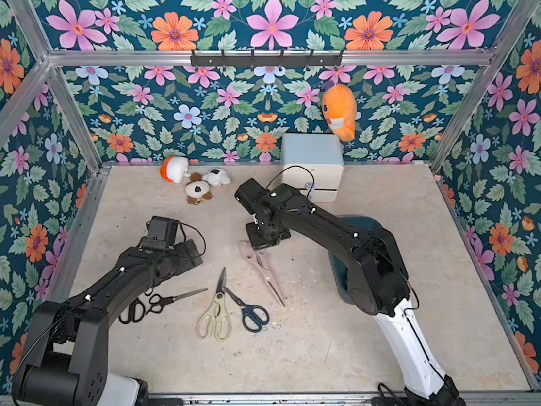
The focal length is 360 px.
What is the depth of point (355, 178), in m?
1.194
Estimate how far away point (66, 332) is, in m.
0.483
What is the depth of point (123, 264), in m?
0.619
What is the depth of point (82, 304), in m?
0.485
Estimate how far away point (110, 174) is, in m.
1.208
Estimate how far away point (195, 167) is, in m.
1.223
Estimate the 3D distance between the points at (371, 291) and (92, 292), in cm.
43.3
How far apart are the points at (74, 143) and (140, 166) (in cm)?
21.9
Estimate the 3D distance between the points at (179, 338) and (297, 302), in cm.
31.0
